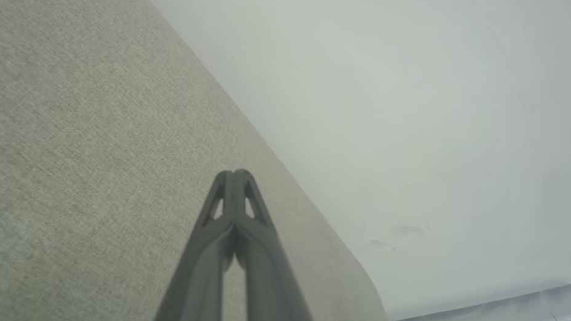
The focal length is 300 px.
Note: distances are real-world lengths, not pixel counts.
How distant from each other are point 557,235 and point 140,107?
1.15 meters

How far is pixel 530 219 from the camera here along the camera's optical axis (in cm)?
88.5

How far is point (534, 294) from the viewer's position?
105.8 cm

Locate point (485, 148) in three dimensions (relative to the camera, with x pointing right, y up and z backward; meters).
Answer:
(0.454, 0.029, -0.743)

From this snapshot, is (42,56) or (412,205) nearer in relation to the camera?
(42,56)

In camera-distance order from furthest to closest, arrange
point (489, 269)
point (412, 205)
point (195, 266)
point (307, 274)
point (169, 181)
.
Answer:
point (489, 269)
point (412, 205)
point (307, 274)
point (169, 181)
point (195, 266)

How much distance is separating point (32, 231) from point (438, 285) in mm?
1188

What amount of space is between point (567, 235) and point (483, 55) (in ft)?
2.19

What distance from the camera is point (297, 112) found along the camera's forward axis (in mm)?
672

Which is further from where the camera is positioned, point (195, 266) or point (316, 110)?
point (316, 110)

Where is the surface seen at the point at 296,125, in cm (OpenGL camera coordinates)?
(2.3, 8.1, -68.9)

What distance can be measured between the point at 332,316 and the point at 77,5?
43.6 centimetres

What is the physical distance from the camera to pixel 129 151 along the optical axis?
210 mm

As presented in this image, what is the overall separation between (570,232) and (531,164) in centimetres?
32.5

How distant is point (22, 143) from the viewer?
14.5 centimetres

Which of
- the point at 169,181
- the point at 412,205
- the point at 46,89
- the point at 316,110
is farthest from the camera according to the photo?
the point at 412,205

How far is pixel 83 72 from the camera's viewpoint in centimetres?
20.2

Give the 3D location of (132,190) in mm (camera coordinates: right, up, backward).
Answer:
(-107, -21, -199)

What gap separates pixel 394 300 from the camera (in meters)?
1.12

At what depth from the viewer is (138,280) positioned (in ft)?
0.58

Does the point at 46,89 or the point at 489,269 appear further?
the point at 489,269

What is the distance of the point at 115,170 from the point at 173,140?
7.5 cm

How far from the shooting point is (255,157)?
408 mm
